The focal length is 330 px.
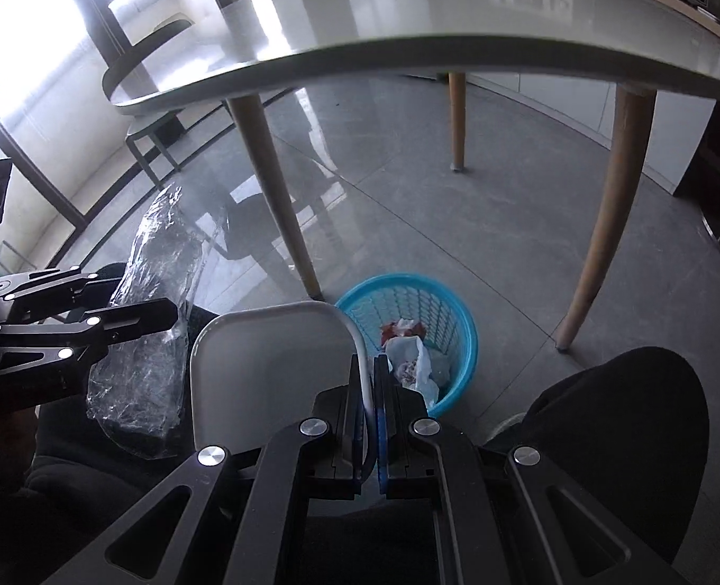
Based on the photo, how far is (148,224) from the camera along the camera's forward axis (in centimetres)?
15.9

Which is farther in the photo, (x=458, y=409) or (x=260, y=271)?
(x=260, y=271)

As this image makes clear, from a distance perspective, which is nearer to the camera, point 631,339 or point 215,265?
point 631,339

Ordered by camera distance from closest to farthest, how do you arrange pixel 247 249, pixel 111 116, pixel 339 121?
pixel 247 249 → pixel 339 121 → pixel 111 116

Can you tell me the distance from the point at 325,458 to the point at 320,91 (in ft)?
6.149

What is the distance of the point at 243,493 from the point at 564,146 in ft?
4.451

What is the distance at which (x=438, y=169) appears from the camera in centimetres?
103.9

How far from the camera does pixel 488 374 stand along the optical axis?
2.295ft

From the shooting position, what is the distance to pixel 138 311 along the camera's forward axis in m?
0.134

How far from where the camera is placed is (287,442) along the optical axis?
2.86 inches

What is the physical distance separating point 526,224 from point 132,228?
5.803 ft

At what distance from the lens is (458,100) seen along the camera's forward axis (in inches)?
28.74

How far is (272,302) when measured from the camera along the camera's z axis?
93.5cm

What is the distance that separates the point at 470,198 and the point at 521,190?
0.180 metres

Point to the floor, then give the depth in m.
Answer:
[517, 204], 0.901 m

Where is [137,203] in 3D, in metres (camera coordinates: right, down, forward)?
(-1.265, -0.492, 1.480)

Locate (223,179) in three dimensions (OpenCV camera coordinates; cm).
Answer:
(-62.3, -51.0, 132.8)

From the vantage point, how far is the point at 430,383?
21.81 inches
